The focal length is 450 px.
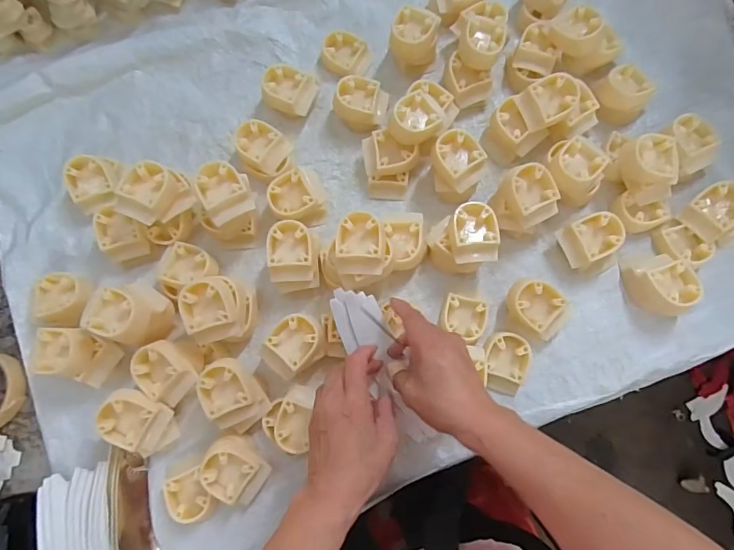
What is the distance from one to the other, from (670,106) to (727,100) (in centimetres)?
6.0

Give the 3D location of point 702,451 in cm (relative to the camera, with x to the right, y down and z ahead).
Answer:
(84.3, 44.3, 112.2)

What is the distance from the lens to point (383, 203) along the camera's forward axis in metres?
0.523

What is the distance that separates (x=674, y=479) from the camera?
1.106 meters

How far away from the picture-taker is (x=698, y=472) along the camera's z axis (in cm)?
110.4

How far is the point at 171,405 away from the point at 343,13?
0.512m

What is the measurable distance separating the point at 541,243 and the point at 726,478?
1.083m

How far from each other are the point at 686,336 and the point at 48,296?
2.281ft

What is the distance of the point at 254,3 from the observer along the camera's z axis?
0.572 metres

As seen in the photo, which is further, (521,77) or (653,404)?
(653,404)

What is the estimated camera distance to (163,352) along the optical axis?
17.20 inches

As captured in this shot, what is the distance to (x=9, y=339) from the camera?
0.498 meters

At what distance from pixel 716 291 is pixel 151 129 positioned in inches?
26.91

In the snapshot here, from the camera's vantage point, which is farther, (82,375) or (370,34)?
(370,34)

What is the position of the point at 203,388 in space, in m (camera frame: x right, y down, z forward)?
(-0.155, 0.108, 0.424)

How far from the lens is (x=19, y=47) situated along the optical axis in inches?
22.76

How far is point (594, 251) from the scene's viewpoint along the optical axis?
1.525 ft

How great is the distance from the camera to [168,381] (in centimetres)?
43.7

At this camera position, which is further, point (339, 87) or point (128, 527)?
point (339, 87)

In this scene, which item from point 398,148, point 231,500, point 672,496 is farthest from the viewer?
point 672,496

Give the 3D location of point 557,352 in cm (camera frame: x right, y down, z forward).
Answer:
(20.6, 8.4, 48.3)

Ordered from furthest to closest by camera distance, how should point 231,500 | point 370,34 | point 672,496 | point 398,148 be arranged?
point 672,496 > point 370,34 > point 398,148 > point 231,500

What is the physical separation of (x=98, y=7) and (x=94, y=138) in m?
0.188
